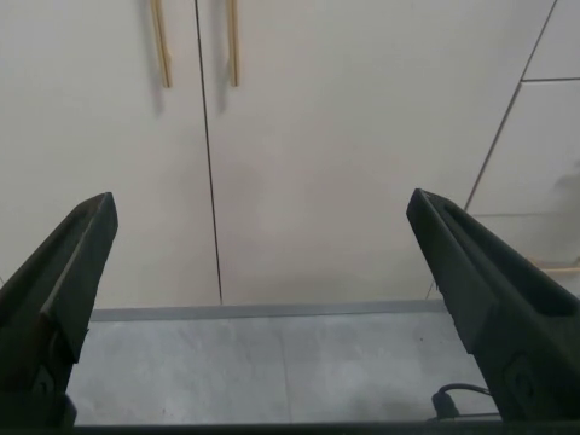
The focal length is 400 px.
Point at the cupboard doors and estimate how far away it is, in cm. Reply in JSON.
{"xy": [334, 158], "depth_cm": 56.9}
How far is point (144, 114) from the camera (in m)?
0.515
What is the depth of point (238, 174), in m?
0.583
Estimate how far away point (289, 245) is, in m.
0.684
